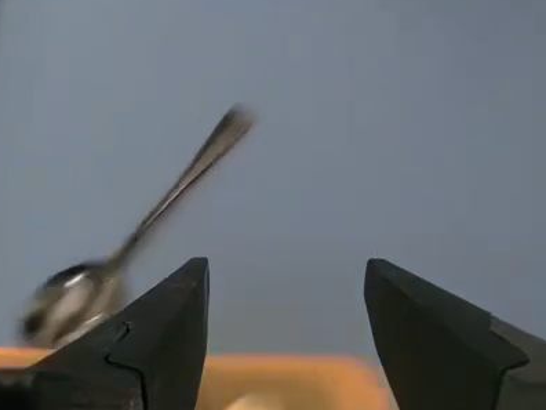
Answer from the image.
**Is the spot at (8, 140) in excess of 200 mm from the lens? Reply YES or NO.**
YES.

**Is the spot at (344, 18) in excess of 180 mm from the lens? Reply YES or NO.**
YES.

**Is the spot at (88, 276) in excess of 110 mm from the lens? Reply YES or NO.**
YES.

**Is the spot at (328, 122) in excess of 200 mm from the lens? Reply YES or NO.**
YES.

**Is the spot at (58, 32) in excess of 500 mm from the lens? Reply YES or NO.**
NO.

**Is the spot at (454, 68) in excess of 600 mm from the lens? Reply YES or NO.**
NO.

